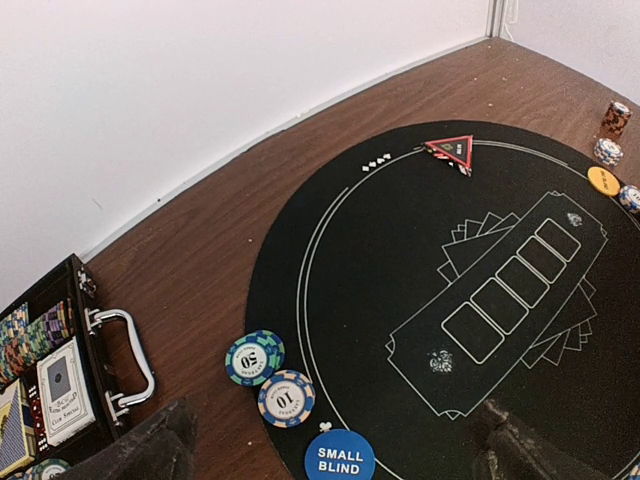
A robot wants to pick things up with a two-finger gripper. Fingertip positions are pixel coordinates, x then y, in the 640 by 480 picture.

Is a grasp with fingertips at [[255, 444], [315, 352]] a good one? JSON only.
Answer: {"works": true}

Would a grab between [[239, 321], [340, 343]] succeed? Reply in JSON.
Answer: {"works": false, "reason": "slips"}

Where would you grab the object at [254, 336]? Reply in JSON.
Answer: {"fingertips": [[223, 412], [317, 350]]}

